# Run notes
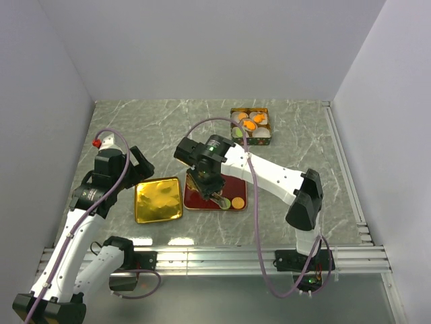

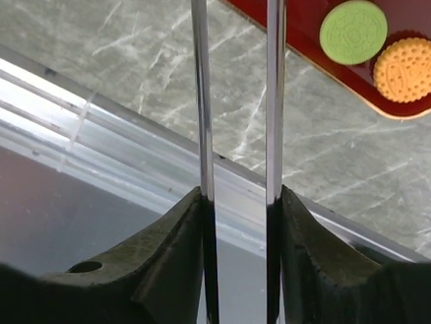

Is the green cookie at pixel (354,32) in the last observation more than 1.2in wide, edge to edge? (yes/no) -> yes
